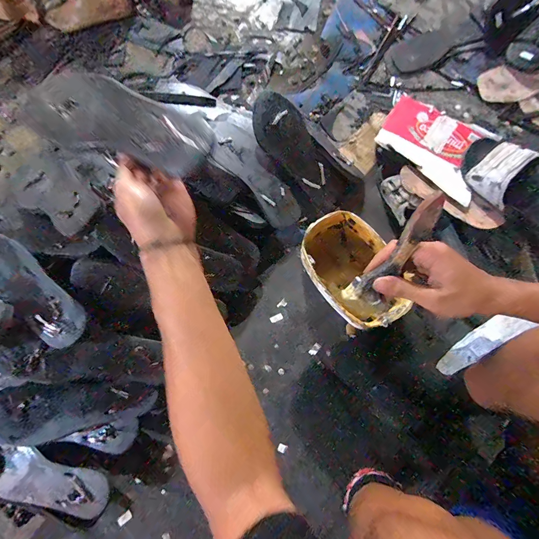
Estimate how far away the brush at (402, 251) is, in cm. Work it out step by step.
Edge pixels: (442, 192), (345, 300)
Physical size across the line of sight ≈ 15.8 cm
Size in the image = √((442 − 345)² + (300 − 192)²) = 145 px
Focal length ≈ 300 px
Distance = focal length × physical size ÷ size in the image = 300 × 15.8 ÷ 145 = 32.7 cm
